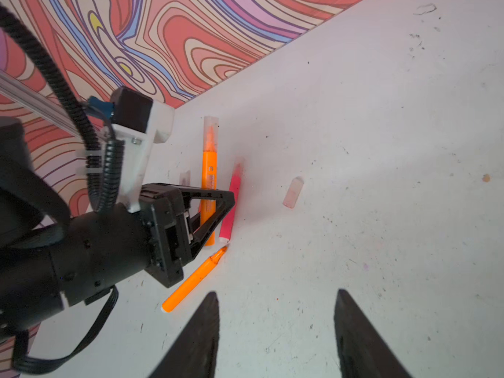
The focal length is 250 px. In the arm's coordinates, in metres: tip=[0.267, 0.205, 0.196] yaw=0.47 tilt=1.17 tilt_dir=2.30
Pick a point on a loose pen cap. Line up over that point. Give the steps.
Loose pen cap: at (293, 192)
Going straight down, the gripper lands at: (375, 332)
Offset right in the picture ≈ -0.070 m
Offset up in the picture ≈ 0.153 m
Picture right, in the arm's axes = (cos(yaw), sin(yaw)) = (cos(0.47), sin(0.47)) = (0.892, 0.453)
Picture up, in the arm's axes = (-sin(yaw), cos(yaw)) = (-0.453, 0.892)
Move = offset right × picture right + offset up × picture up = -0.070 × (0.892, 0.453) + 0.153 × (-0.453, 0.892) = (-0.132, 0.105) m
New position = tip + move = (0.267, 0.205) + (-0.132, 0.105) = (0.135, 0.310) m
Distance to move = √((-0.132)² + 0.105²) = 0.169 m
Lined up before the move (within 0.02 m)? 0.169 ≥ 0.02, so no
